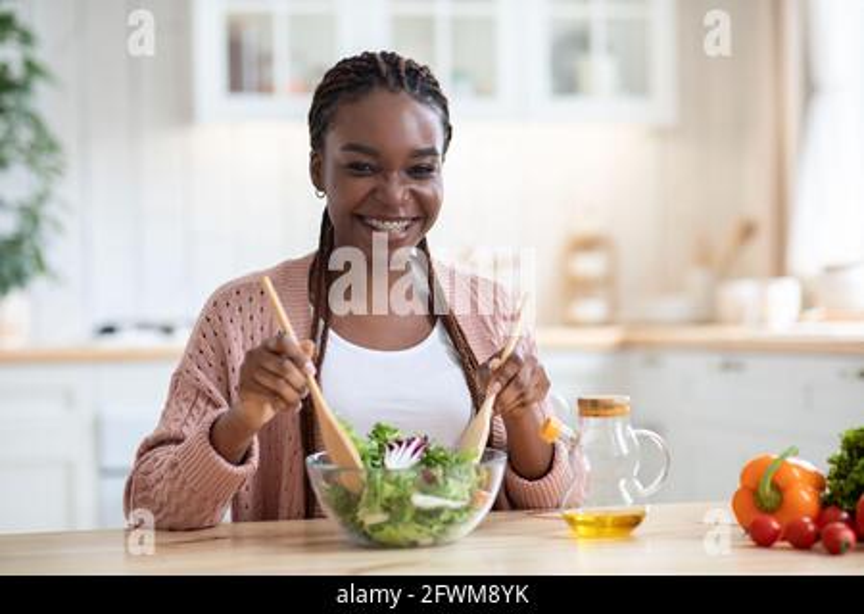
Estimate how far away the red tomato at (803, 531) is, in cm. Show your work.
Edges: (784, 533), (819, 533)
True span ~ 3.8 cm
Span in pixels = 819 - 784 = 35 px
Focal length ~ 1870 px
Depth = focal length * true span / span in pixels = 1870 * 3.8 / 35 = 203.0 cm
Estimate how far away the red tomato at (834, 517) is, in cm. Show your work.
Edges: (816, 521), (851, 516)
True span ~ 3.8 cm
Span in pixels = sqrt((851 - 816)**2 + (521 - 516)**2) = 35 px
Depth = focal length * true span / span in pixels = 1870 * 3.8 / 35 = 203.0 cm
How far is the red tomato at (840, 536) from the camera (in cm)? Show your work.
Edges: (820, 538), (856, 538)
True span ~ 3.8 cm
Span in pixels = 856 - 820 = 36 px
Depth = focal length * true span / span in pixels = 1870 * 3.8 / 36 = 197.4 cm
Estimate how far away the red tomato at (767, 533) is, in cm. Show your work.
Edges: (748, 531), (782, 531)
True span ~ 3.8 cm
Span in pixels = 782 - 748 = 34 px
Depth = focal length * true span / span in pixels = 1870 * 3.8 / 34 = 209.0 cm
